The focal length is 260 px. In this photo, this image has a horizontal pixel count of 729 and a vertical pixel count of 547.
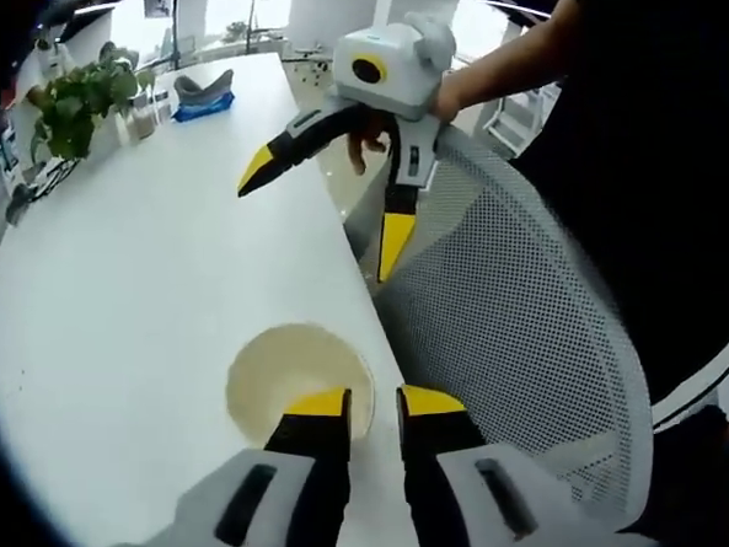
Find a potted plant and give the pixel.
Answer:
(76,101)

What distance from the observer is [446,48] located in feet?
0.407

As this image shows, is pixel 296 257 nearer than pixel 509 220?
No

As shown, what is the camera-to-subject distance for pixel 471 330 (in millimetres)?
238

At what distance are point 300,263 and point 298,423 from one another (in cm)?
22.9

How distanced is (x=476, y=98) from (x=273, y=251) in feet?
0.971

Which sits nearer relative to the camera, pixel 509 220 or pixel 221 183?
pixel 509 220

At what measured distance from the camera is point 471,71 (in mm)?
206

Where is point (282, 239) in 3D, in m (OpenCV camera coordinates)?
(-0.102, -0.042, 0.309)

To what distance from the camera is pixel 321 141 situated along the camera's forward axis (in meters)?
0.212

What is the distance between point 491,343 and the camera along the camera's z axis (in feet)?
0.722

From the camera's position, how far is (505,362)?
0.670ft

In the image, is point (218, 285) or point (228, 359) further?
point (218, 285)

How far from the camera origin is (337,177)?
1872mm

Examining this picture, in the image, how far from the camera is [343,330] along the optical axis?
257 mm

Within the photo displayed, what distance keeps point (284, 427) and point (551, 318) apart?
0.688 feet

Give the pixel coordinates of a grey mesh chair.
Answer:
(526, 316)

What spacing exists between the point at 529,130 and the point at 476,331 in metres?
1.983

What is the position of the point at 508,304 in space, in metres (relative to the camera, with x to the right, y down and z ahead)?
(0.130, 0.029, 0.209)
